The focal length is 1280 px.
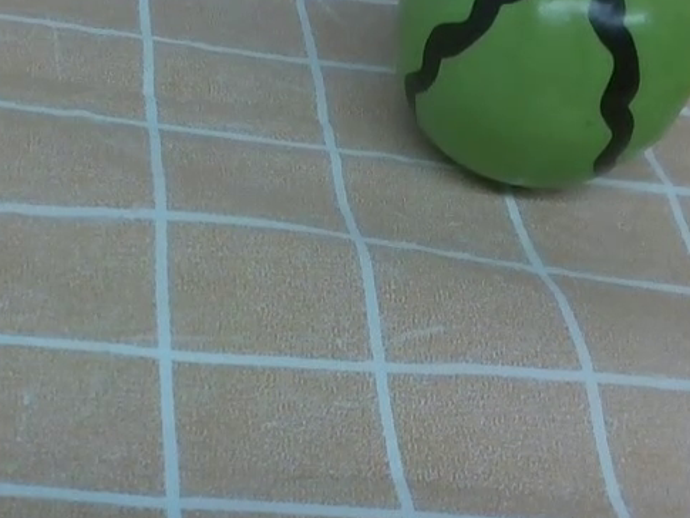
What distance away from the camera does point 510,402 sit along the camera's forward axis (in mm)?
287

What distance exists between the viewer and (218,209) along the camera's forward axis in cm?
30.7

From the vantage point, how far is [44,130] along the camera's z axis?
31.1 centimetres

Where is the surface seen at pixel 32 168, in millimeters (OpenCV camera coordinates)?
(-74, -22, 299)

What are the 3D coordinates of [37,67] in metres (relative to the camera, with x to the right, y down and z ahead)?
(-0.079, -0.050, 0.329)

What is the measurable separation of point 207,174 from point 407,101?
0.073 m

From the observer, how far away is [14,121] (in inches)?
12.23

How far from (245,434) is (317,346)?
1.26 inches

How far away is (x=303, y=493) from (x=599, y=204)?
0.138m

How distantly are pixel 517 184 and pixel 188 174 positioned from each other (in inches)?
3.52

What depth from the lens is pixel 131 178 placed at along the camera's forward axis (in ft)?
1.006

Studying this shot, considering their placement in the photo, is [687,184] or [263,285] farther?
[687,184]

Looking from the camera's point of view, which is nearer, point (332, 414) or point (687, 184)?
point (332, 414)

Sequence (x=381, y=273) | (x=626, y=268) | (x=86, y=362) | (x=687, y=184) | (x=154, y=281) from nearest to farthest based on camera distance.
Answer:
1. (x=86, y=362)
2. (x=154, y=281)
3. (x=381, y=273)
4. (x=626, y=268)
5. (x=687, y=184)

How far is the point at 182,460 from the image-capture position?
9.85 inches

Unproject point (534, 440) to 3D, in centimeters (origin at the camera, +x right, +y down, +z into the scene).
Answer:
(4.0, 3.9, 28.2)

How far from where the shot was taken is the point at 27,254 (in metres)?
0.279

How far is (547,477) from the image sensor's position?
276 millimetres

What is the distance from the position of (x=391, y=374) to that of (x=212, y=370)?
4.0 cm

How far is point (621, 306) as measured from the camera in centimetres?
32.2

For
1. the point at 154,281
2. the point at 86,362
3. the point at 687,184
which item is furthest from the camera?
the point at 687,184

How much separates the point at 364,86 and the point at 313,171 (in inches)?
1.84

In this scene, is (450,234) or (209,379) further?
(450,234)
